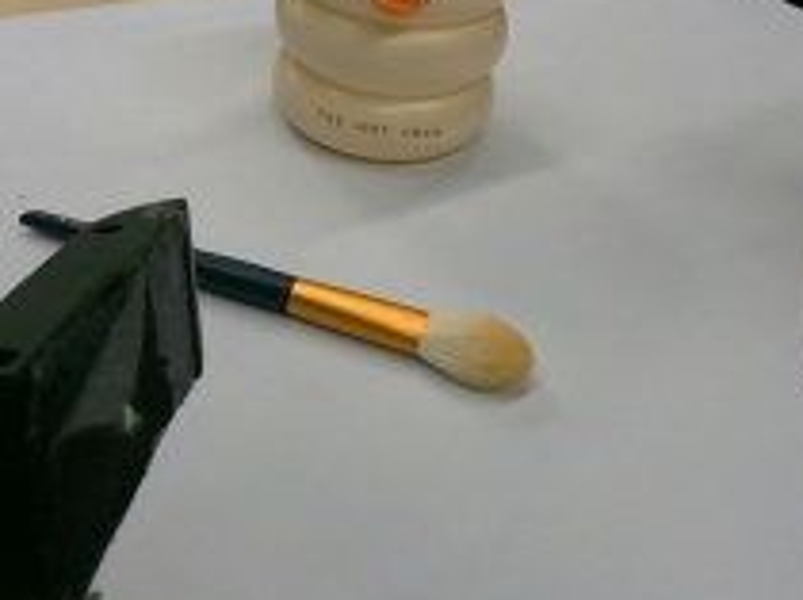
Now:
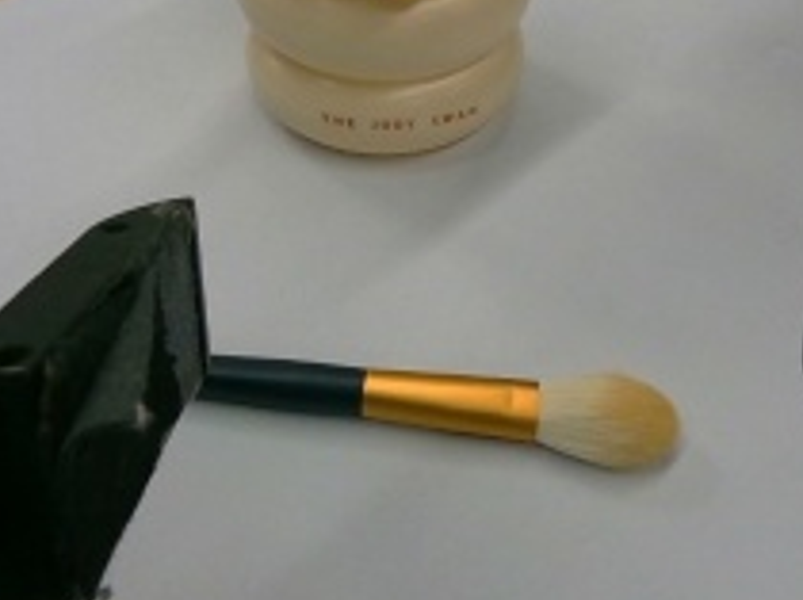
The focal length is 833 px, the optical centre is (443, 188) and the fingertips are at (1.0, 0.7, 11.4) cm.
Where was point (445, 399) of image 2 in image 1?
[353, 309]
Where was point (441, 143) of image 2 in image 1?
[411, 157]
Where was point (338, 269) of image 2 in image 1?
[301, 223]
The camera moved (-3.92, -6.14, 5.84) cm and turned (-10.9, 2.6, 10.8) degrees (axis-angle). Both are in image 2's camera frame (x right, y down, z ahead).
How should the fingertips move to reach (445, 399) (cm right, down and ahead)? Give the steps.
Match in image 1: (353, 309)
Lens distortion: small
Without the rotation = (353, 309) rotated by (10.9, -2.6, -10.8) degrees = (325, 169)
Disparity in y = 169 − 399 = -230 px
Pixels from centre = 169 − 188 = -19 px
Depth = (focal length × move down − pixels from centre × move ahead) ÷ disparity = (833 × (-6.14) − (-19) × 5.84) ÷ (-230) = (-5114.62 − (-110.96)) ÷ (-230) = -5003.66 ÷ (-230) = 21.8 cm
Right of the camera = (x − centre x) × depth ÷ focal length = (445 − 443) × 21.8 ÷ 833 = 0.1 cm
Down from the camera = (y − centre y) × depth ÷ focal length = (399 − 188) × 21.8 ÷ 833 = 5.5 cm
Offset = (right, down, depth) − fingertips = (0.1, 5.5, 21.8) − (1.0, 0.7, 11.4) = (-0.9, 4.8, 10.4) cm
Would the fingertips close on that exact spot? no
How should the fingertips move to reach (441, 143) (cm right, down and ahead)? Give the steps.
Match in image 1: (411, 157)
Lens distortion: small
Without the rotation = (411, 157) rotated by (10.9, -2.6, -10.8) degrees = (351, 6)
Disparity in y = 6 − 143 = -137 px
Pixels from centre = 6 − 188 = -182 px
Depth = (focal length × move down − pixels from centre × move ahead) ÷ disparity = (833 × (-6.14) − (-182) × 5.84) ÷ (-137) = (-5114.62 − (-1062.88)) ÷ (-137) = -4051.74 ÷ (-137) = 29.6 cm
Right of the camera = (x − centre x) × depth ÷ focal length = (441 − 443) × 29.6 ÷ 833 = -0.1 cm
Down from the camera = (y − centre y) × depth ÷ focal length = (143 − 188) × 29.6 ÷ 833 = -1.6 cm
Offset = (right, down, depth) − fingertips = (-0.1, -1.6, 29.6) − (1.0, 0.7, 11.4) = (-1.1, -2.3, 18.2) cm
Would the fingertips close on that exact spot? no
